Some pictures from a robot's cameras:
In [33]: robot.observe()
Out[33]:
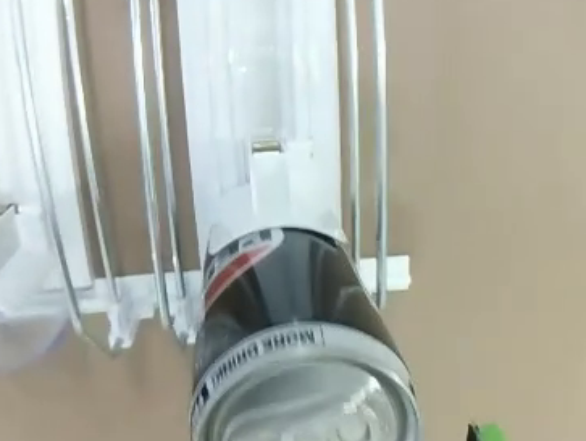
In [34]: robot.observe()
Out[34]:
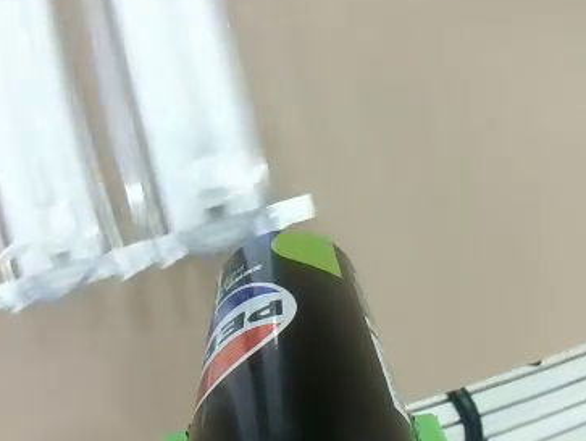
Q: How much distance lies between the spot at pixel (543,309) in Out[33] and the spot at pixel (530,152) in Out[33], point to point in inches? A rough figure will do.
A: 3 in.
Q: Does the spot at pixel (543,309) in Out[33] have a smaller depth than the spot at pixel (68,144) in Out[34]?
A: Yes.
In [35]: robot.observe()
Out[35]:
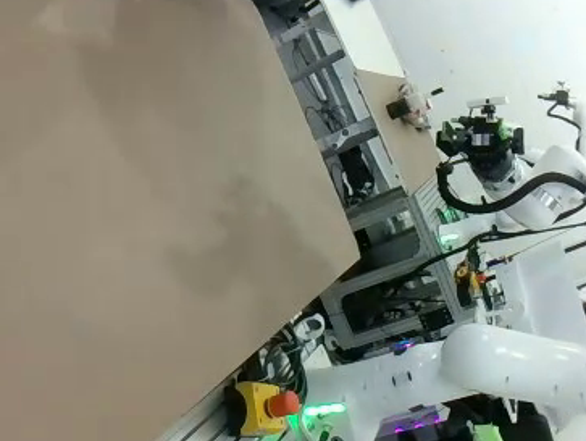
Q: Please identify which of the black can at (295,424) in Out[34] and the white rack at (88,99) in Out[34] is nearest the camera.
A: The black can.
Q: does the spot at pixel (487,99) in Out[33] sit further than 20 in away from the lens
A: No.
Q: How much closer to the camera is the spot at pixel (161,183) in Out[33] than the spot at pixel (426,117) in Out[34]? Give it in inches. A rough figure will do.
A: 7 in.
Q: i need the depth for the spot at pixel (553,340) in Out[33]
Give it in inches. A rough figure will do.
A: 12 in.
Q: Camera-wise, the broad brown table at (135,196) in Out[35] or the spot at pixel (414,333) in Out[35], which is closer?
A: The broad brown table at (135,196) in Out[35].
